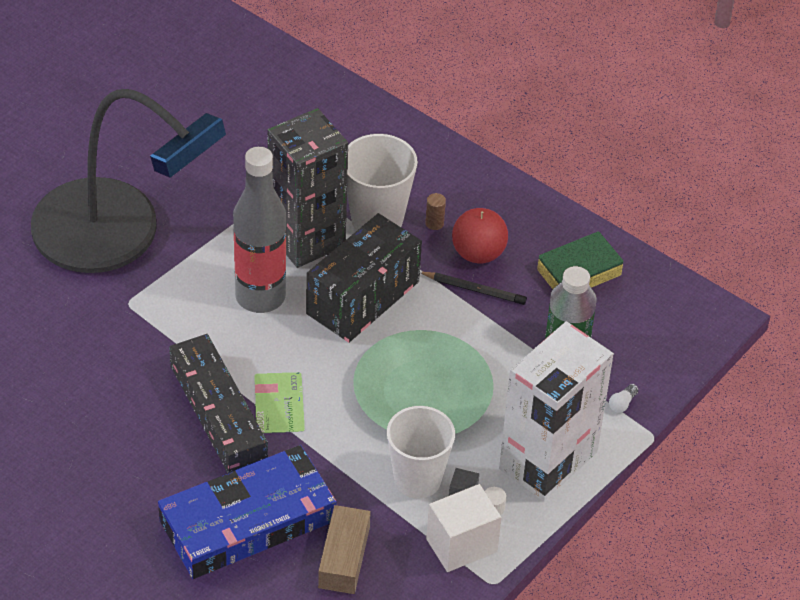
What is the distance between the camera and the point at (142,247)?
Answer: 283cm.
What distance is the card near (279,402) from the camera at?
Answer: 270cm.
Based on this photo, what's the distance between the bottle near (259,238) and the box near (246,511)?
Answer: 33cm.
